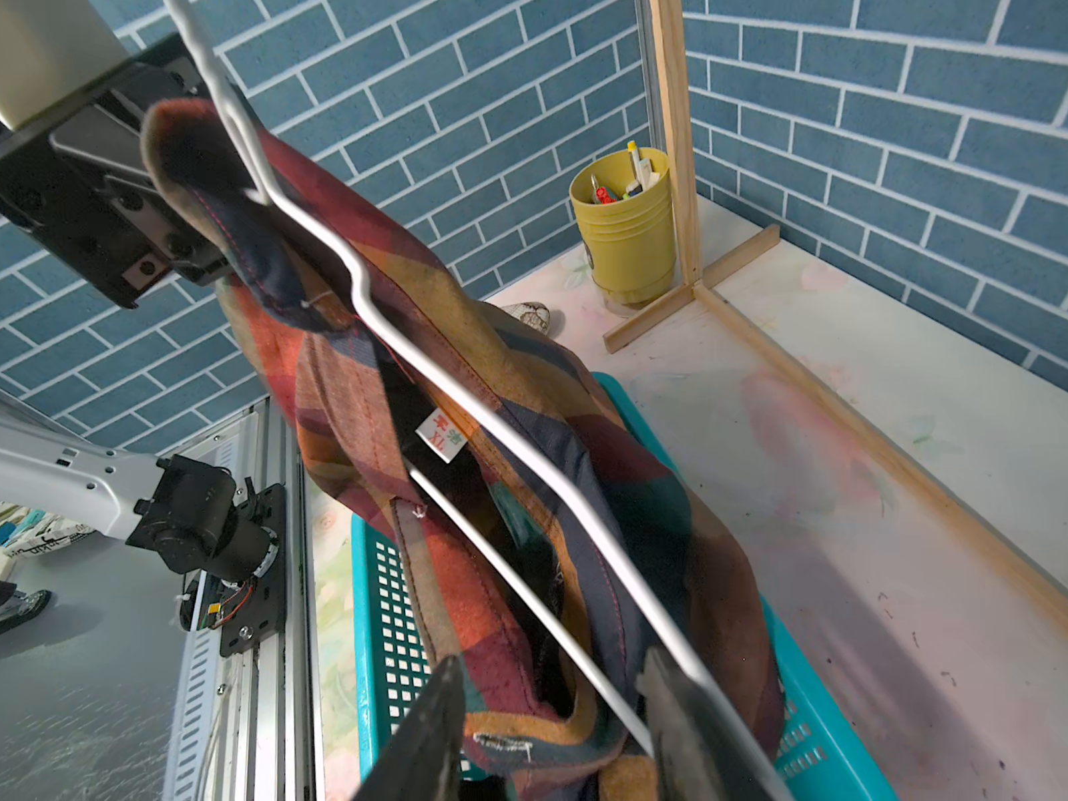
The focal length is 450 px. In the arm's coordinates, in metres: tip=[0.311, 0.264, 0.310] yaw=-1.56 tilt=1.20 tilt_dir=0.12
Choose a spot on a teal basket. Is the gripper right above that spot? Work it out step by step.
Teal basket: pixel (828, 769)
Where the gripper would land: (657, 790)
Error right in the picture ~ 0.094 m
Error up in the picture ~ 0.002 m
Picture right, in the arm's axes = (cos(yaw), sin(yaw)) = (cos(-1.56), sin(-1.56)) = (0.011, -1.000)
Picture up, in the arm's axes = (-sin(yaw), cos(yaw)) = (1.000, 0.011)
Move = error right * picture right + error up * picture up = 0.094 * (0.011, -1.000) + 0.002 * (1.000, 0.011) = (0.003, -0.094) m
New position = tip + move = (0.311, 0.264) + (0.003, -0.094) = (0.314, 0.170) m
Distance to move = sqrt(0.003**2 + (-0.094)**2) = 0.094 m
Lined up (within 0.02 m)? 0.094 >= 0.02, so no
